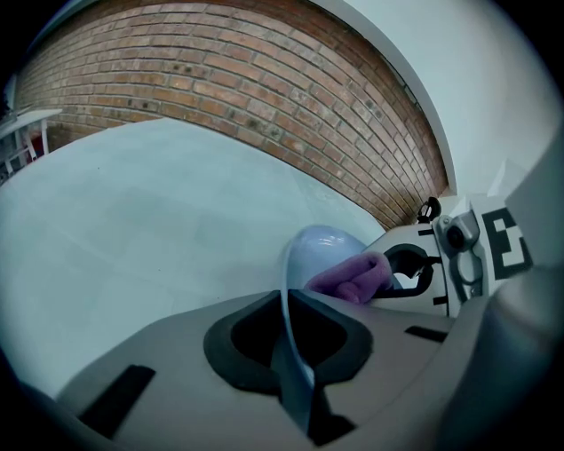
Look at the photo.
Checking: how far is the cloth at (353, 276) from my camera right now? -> I'd estimate 9.6 centimeters.
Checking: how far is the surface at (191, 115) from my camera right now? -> I'd estimate 37.7 centimeters.
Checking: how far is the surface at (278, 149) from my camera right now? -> I'd estimate 51.9 centimeters.
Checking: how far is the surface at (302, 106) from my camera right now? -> I'd estimate 41.5 centimeters.
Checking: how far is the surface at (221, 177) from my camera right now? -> I'd estimate 22.4 centimeters.
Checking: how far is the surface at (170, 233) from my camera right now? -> I'd estimate 10.9 centimeters.
